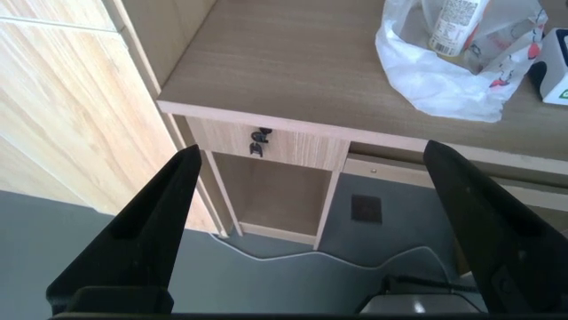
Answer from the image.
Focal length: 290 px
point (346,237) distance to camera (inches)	43.0
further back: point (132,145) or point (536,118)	point (132,145)
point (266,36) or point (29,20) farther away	point (266,36)
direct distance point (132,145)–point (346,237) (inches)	31.1
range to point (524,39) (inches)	18.6
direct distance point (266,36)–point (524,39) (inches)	17.0
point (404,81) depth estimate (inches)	17.9
